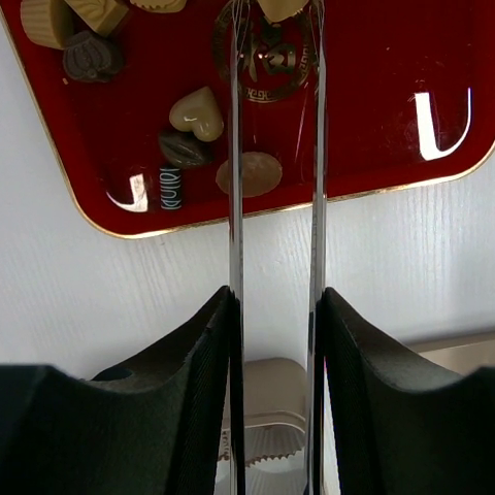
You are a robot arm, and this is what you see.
Say how far the tool tip is from the chocolate @ <91, 61>.
A: 3.6 centimeters B: 15.6 centimeters C: 1.7 centimeters D: 7.5 centimeters
B
Say how far the tool tip is from the red tray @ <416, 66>.
A: 3.9 centimeters B: 15.7 centimeters C: 9.9 centimeters D: 6.2 centimeters
B
